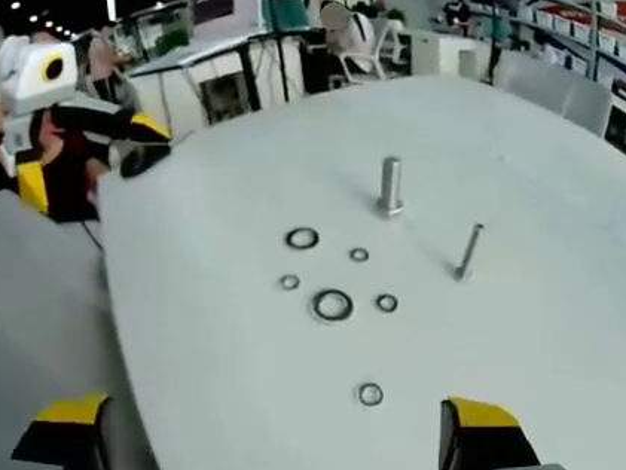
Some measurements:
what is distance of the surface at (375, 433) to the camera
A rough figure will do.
Approximately 0.17 meters.

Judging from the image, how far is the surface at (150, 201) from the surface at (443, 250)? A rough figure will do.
Approximately 0.38 meters.

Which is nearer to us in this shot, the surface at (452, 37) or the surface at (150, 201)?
The surface at (150, 201).

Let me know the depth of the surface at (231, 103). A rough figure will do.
Approximately 2.44 meters.

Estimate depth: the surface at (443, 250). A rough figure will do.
Approximately 0.29 meters.

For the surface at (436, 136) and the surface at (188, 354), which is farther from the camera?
The surface at (436, 136).

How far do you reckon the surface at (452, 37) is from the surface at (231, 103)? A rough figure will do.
Approximately 2.24 meters.

